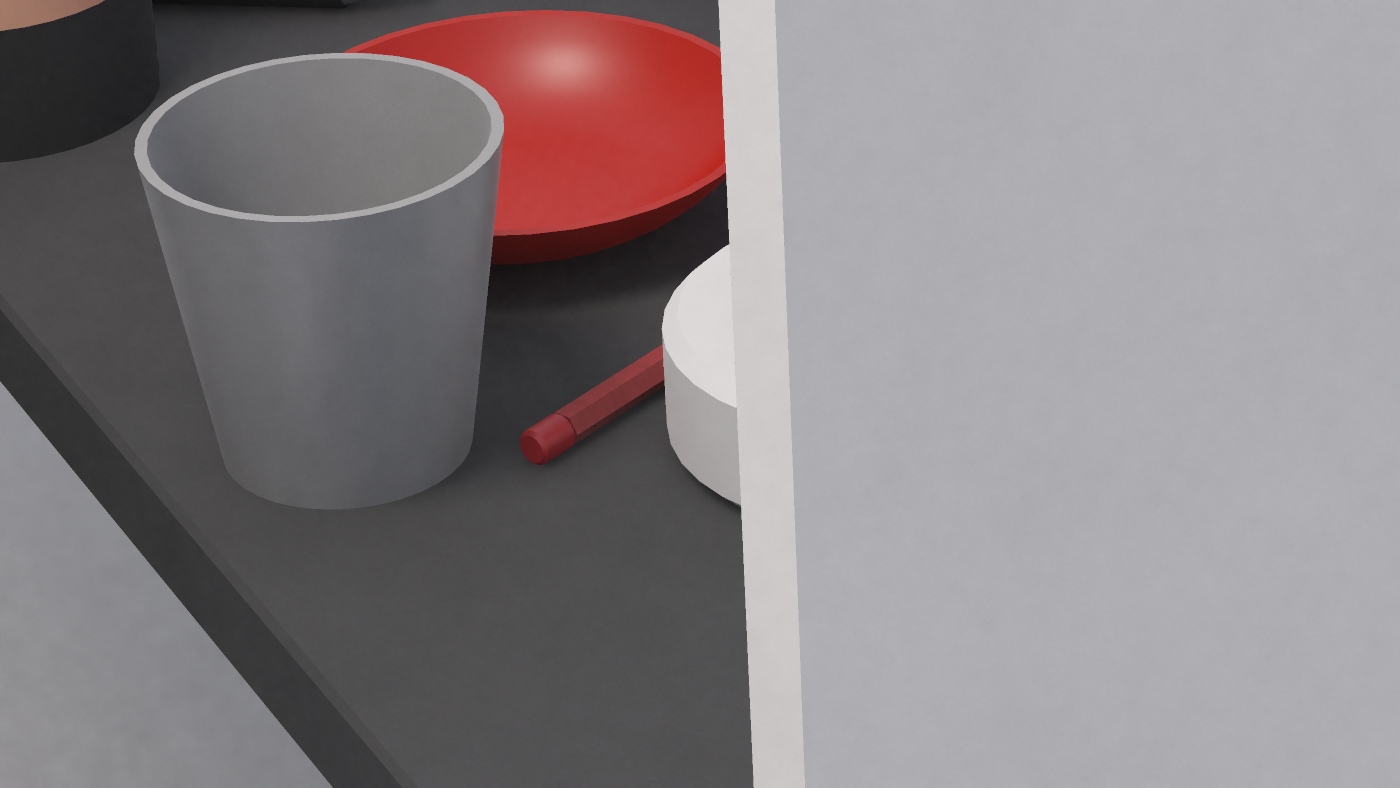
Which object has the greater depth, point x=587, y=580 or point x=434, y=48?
point x=434, y=48
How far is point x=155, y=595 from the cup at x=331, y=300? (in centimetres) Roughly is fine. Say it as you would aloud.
one hundred seventy-five centimetres
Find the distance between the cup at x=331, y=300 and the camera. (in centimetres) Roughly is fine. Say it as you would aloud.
one hundred fifteen centimetres
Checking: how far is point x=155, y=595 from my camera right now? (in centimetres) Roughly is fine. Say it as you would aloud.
two hundred eighty-eight centimetres
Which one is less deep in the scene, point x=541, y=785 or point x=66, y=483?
point x=541, y=785
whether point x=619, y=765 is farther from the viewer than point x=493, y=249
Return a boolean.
false
